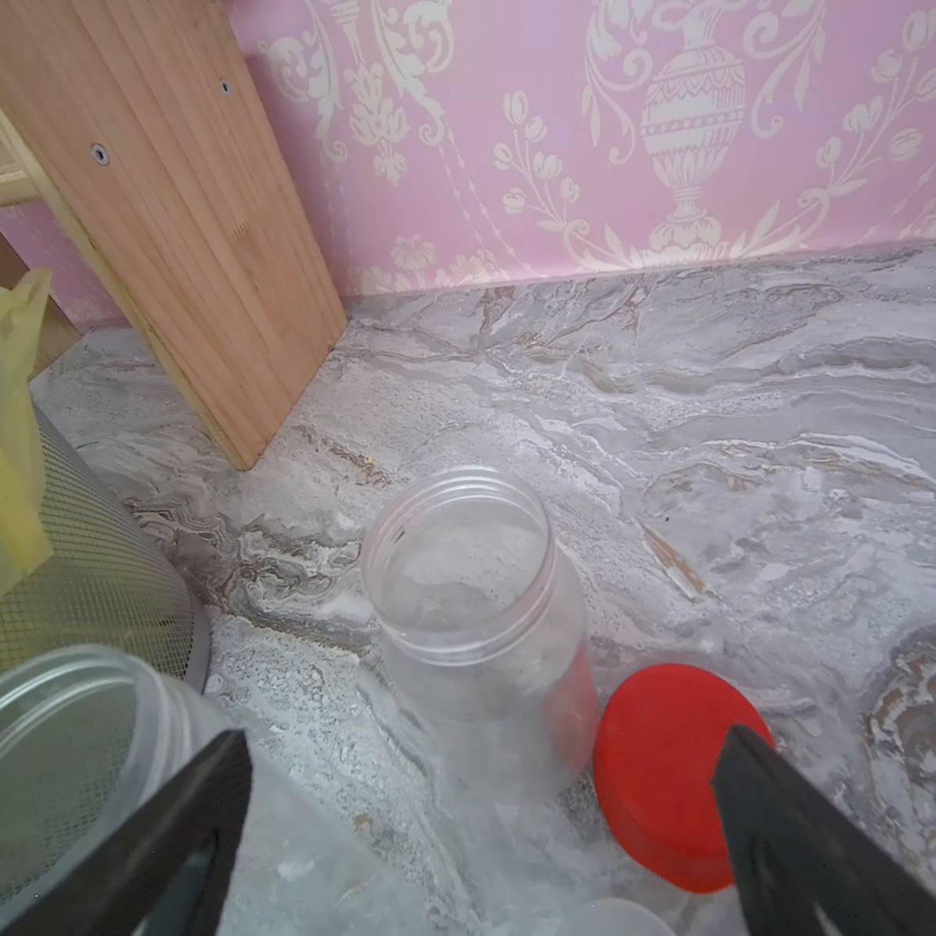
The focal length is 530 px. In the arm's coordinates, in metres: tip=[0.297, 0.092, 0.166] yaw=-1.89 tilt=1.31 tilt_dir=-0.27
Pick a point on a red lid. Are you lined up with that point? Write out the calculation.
Red lid: at (666, 769)
Where the gripper would land if lowered vertically: (562, 929)
Offset right in the image ≈ 0.046 m
Offset up in the image ≈ 0.038 m
Image right, in the arm's axes = (cos(yaw), sin(yaw)) = (cos(-1.89), sin(-1.89)) = (-0.314, -0.949)
Image up, in the arm's axes = (-sin(yaw), cos(yaw)) = (0.949, -0.314)
Move = offset right × image right + offset up × image up = 0.046 × (-0.314, -0.949) + 0.038 × (0.949, -0.314) = (0.022, -0.056) m
Target = tip + move = (0.297, 0.092) + (0.022, -0.056) = (0.319, 0.036) m
Distance to move = √(0.022² + (-0.056)²) = 0.060 m
Lined up (within 0.02 m)? 0.060 ≥ 0.02, so no
